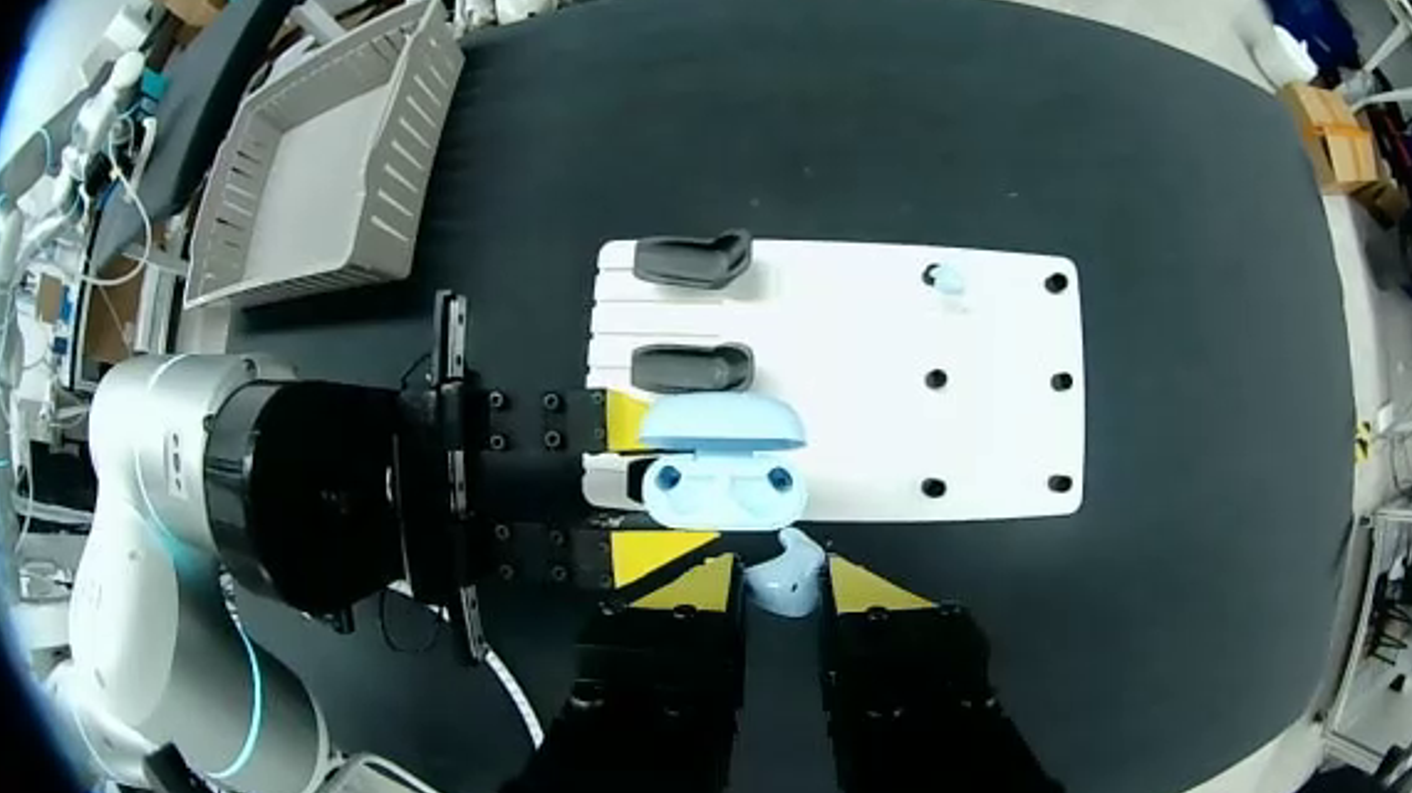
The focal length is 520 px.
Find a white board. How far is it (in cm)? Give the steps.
Pixel: (848, 328)
Edges: (832, 519), (841, 244)
Apparent size = √((841 - 832)² + (519 - 244)²) = 275 px
Actual size ≈ 15.7 cm
Distance = focal length × actual size / apparent size = 520 × 15.7 / 275 = 29.7 cm
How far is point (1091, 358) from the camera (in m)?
0.29
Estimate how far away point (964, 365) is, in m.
0.29
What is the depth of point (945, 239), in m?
0.31
